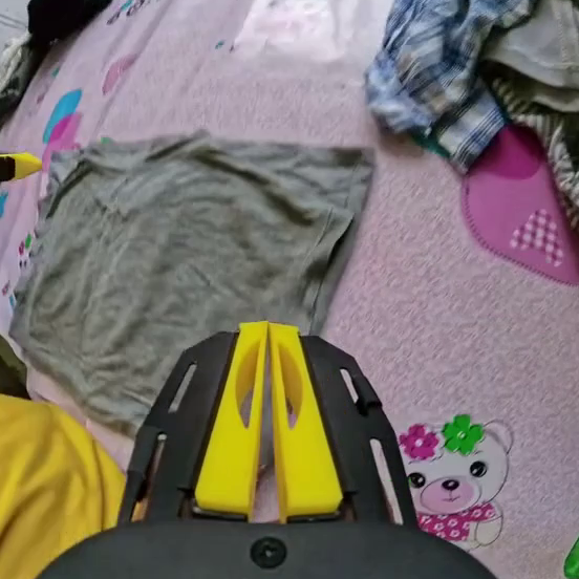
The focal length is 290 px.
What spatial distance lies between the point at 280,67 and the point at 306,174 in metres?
0.146

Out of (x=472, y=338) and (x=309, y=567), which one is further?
(x=472, y=338)

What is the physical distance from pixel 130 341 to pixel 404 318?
266 millimetres

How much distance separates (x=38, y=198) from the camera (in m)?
0.427

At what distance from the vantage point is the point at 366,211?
0.774 ft

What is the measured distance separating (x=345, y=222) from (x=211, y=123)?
0.192 m

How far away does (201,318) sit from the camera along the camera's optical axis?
0.264 meters

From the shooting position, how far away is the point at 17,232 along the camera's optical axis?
17.83 inches

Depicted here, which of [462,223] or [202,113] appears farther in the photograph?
[202,113]

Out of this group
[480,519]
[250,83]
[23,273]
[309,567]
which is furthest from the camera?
[23,273]

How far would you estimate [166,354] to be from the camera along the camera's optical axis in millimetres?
271

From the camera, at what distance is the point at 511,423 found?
183 mm

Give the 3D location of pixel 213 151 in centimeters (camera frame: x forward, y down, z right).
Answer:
(26.9, -13.7, -7.1)

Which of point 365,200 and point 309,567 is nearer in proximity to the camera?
point 309,567

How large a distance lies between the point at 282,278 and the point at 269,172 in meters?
0.098

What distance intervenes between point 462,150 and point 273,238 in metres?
0.174

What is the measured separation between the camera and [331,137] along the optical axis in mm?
250

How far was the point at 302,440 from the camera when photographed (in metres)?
0.069

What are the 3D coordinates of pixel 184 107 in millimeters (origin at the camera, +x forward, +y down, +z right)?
(306, -221, -119)

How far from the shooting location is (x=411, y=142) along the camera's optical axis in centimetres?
22.8

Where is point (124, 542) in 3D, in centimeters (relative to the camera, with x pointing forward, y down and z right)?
(3.5, 4.6, -2.9)

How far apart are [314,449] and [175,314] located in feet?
0.777

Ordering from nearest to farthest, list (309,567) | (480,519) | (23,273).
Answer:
1. (309,567)
2. (480,519)
3. (23,273)
